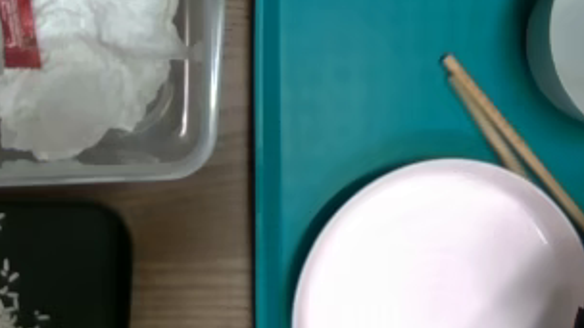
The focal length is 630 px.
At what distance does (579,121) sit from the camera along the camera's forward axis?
0.402 m

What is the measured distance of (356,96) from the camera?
1.235 ft

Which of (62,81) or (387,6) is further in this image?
(387,6)

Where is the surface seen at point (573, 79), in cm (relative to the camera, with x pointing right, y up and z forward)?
(17.9, 5.4, 39.6)

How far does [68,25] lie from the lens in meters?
0.318

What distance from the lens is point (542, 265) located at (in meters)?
0.397

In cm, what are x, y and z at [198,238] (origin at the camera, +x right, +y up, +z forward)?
(-5.4, -4.3, 36.9)

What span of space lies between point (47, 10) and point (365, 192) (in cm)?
19.9

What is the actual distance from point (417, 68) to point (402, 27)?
2.7 centimetres

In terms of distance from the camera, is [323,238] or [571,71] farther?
[571,71]

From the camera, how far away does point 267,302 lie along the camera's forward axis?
36.9 centimetres

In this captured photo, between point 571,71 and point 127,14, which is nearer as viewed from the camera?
point 127,14

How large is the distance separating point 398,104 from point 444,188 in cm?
5.8

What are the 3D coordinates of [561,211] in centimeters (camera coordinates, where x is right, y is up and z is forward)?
(16.4, -2.8, 38.6)

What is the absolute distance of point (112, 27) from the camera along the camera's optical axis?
31.9 centimetres

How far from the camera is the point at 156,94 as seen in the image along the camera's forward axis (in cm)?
33.2

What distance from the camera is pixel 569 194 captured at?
404 mm

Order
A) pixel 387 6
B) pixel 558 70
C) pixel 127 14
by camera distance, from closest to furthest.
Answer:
pixel 127 14, pixel 558 70, pixel 387 6

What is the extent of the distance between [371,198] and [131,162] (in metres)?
0.138

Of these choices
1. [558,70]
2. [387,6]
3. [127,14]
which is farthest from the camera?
[387,6]

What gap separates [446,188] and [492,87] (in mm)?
71

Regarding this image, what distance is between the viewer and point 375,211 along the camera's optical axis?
1.229 ft

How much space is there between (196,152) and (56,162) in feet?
0.265
